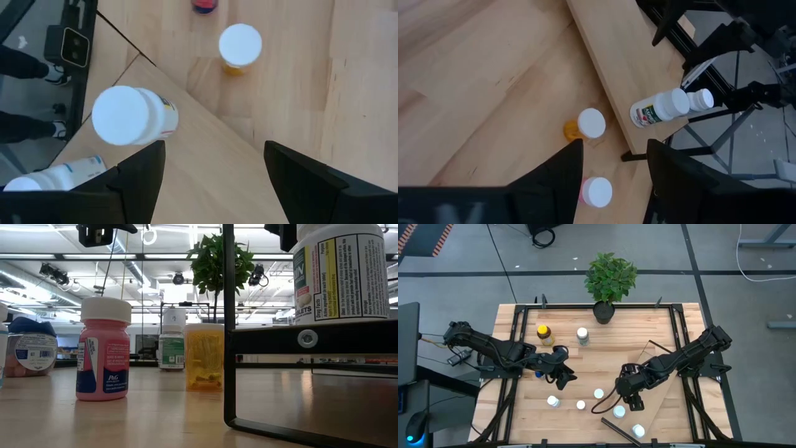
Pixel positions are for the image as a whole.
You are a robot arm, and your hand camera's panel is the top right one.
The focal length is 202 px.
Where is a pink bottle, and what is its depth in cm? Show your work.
Location: (597, 191)
Edge pixels: (596, 177), (596, 207)
Apparent size = 207 - 177 = 30 px
Real size ≈ 3.8 cm
Distance = focal length × real size / apparent size = 202 × 3.8 / 30 = 25.6 cm
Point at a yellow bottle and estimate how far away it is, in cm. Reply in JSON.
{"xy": [591, 122], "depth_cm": 30.1}
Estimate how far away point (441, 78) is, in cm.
26.6
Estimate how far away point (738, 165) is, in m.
2.37
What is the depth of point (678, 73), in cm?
59.4
